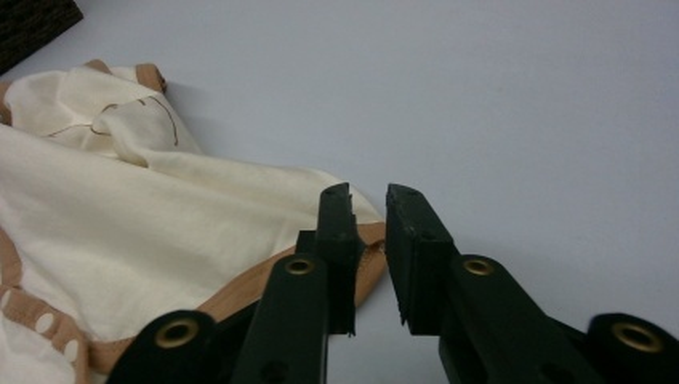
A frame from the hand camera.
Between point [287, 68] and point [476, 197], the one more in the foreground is point [476, 197].
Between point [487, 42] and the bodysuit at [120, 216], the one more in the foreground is the bodysuit at [120, 216].
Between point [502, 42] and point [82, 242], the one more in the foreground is point [82, 242].
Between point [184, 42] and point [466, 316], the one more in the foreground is point [466, 316].
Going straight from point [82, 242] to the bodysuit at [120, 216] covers 3 centimeters.
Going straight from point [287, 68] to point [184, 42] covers 12 centimeters.
